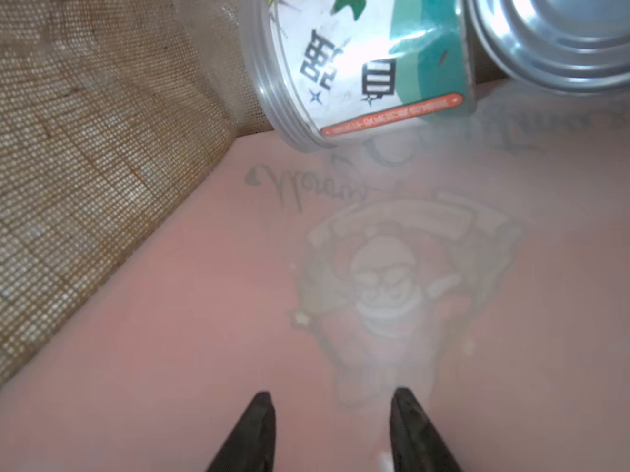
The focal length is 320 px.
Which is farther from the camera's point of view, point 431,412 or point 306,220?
point 306,220

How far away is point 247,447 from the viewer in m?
0.074

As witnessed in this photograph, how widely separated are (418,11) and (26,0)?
161 millimetres

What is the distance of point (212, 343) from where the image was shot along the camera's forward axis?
164 mm

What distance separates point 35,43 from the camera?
0.473 ft

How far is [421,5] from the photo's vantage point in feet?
0.357

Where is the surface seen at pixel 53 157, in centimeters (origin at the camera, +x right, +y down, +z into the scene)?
(-11.8, -3.3, 15.1)

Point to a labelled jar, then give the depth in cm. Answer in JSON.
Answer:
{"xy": [362, 55], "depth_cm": 12.3}

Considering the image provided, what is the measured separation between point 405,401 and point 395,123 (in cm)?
10.6

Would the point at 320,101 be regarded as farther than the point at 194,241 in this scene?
No

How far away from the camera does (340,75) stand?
5.09 inches

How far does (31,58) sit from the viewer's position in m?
0.143

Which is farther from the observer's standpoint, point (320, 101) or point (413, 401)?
point (320, 101)

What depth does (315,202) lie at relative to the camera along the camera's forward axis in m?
0.181

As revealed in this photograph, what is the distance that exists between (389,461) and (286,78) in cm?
14.8

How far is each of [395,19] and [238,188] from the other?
0.118 m

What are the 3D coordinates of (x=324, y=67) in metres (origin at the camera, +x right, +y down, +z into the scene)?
(0.004, -0.065, 0.129)

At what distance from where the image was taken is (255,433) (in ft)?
0.256
